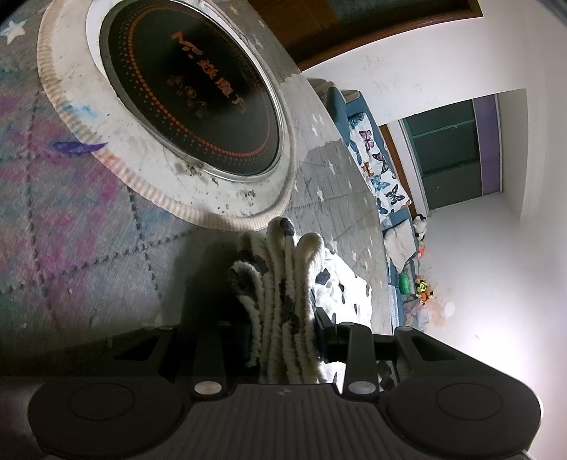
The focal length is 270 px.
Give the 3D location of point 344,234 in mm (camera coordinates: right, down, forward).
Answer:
(91, -21, 402)

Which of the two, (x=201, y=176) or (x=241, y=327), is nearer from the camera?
(x=241, y=327)

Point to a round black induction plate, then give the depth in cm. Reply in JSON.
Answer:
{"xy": [191, 88], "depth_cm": 17.5}

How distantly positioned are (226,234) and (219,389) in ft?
0.412

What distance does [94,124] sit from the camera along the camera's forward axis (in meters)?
0.098

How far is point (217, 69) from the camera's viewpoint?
0.699 feet

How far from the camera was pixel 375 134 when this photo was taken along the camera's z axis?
6.696ft

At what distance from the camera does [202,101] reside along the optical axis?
0.605ft

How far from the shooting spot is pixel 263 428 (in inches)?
1.82

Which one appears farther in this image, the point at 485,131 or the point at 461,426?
the point at 485,131

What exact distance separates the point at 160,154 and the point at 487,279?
3.580m

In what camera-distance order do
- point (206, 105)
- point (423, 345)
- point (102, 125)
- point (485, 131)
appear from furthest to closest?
1. point (485, 131)
2. point (206, 105)
3. point (102, 125)
4. point (423, 345)

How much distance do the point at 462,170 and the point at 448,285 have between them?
5.257 feet

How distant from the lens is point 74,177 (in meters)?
0.087

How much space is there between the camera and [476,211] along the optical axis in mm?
3099

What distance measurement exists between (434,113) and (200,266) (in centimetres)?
333.3

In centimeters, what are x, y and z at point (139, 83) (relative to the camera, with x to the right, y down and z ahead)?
(-9.6, -11.0, 12.9)

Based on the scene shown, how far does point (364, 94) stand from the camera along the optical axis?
1.896 meters
